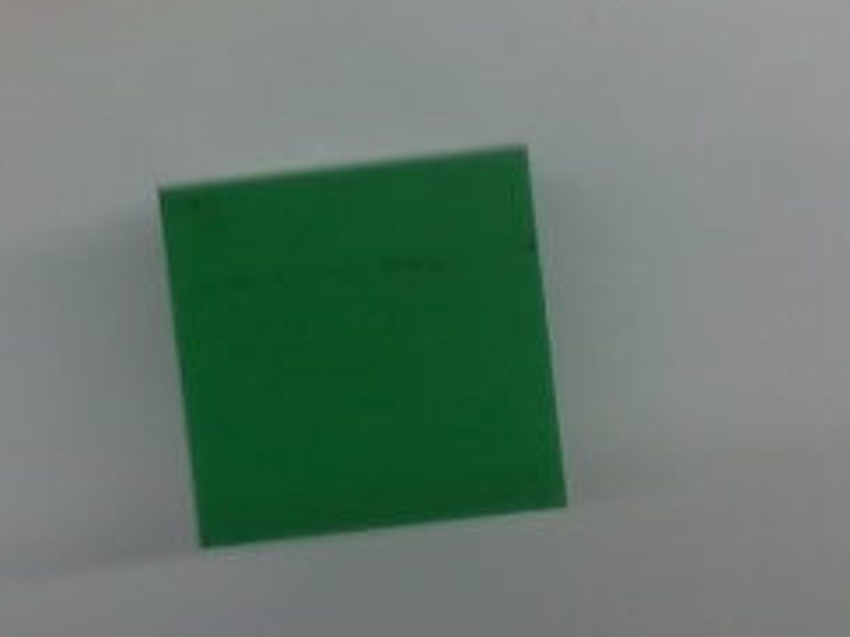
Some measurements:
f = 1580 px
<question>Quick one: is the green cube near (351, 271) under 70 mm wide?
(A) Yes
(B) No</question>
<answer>A</answer>
